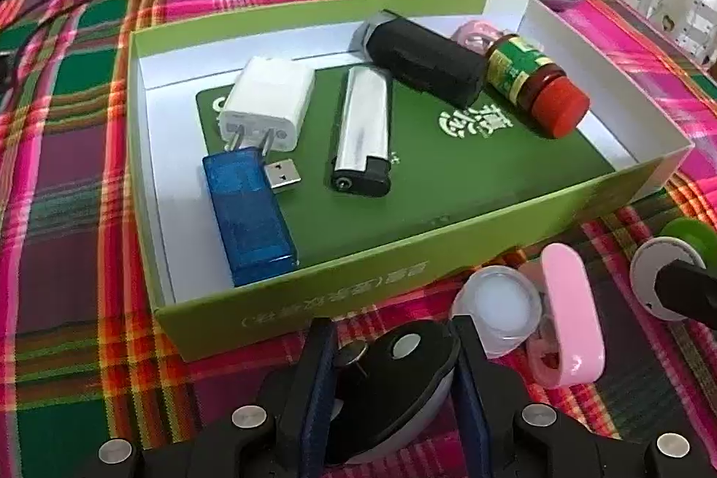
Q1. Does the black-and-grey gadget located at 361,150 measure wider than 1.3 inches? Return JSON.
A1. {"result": false}

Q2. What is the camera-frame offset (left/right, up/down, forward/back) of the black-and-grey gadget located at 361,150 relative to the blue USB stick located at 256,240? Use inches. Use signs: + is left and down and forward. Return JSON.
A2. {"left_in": -1.2, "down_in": -1.3, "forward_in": 1.6}

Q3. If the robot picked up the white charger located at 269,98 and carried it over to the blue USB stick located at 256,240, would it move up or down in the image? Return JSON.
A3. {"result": "down"}

